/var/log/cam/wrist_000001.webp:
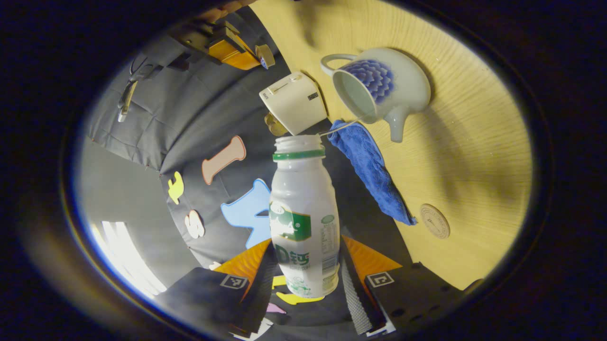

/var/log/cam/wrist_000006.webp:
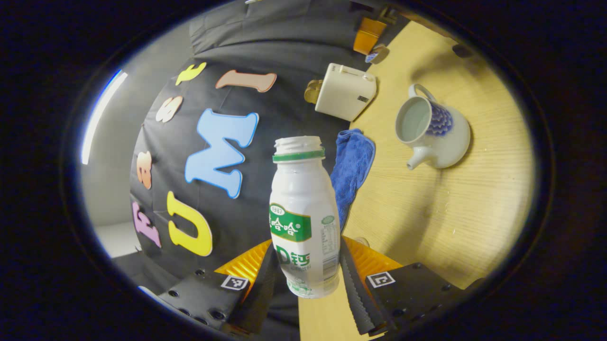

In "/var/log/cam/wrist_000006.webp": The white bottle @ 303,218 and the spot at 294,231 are 1.3 centimetres apart.
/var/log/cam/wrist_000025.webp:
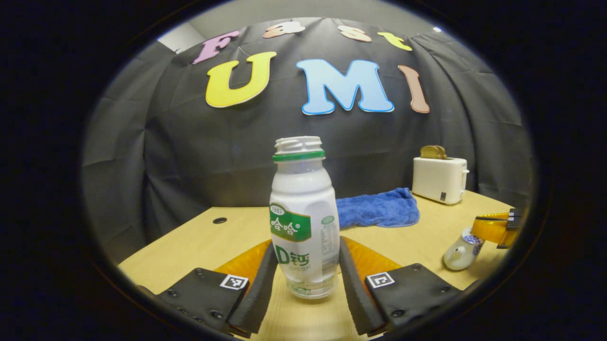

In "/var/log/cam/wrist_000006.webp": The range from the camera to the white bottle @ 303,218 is 9.6 centimetres.
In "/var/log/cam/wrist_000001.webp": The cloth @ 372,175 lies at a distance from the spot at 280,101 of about 36.8 centimetres.
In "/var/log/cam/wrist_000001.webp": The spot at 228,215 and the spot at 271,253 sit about 68.1 centimetres from each other.
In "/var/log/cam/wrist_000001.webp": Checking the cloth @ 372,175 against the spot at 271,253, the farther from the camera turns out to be the cloth @ 372,175.
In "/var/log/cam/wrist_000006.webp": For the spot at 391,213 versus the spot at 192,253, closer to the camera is the spot at 391,213.
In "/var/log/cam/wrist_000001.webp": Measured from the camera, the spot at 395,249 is 47.7 centimetres away.
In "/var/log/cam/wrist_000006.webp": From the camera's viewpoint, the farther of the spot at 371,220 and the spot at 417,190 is the spot at 371,220.
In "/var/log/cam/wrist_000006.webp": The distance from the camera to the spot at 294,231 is 9.7 centimetres.
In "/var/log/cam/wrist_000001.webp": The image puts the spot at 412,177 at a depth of 24.8 centimetres.
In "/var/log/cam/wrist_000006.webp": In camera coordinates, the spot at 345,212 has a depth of 39.1 centimetres.
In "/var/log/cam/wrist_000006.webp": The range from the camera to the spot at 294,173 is 10.0 centimetres.
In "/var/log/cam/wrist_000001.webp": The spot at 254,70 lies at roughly 61.8 centimetres from the camera.
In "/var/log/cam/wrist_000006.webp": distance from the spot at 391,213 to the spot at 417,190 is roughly 7.0 centimetres
